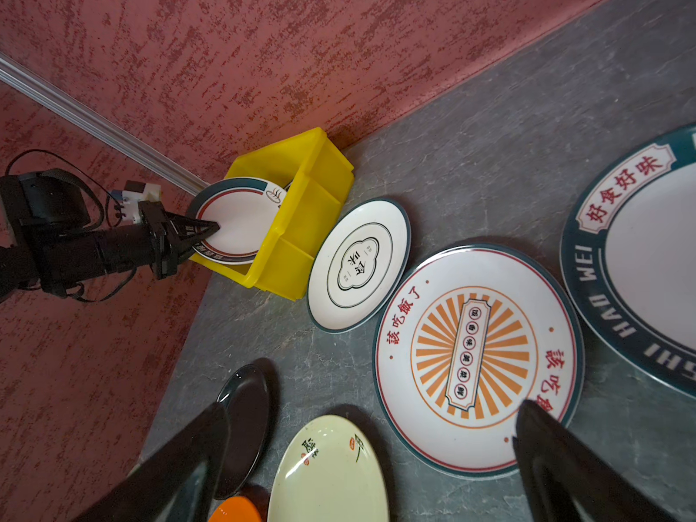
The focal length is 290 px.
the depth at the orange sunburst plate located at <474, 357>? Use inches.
About 9.7 inches from the camera.
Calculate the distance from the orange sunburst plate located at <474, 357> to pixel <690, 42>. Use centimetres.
It's about 31.4 centimetres.
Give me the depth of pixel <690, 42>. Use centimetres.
Looks like 22.8 centimetres.
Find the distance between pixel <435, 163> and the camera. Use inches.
It's about 15.0 inches away.
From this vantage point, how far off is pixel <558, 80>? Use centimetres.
Somewhere near 30.2 centimetres.
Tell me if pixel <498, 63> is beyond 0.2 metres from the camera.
yes
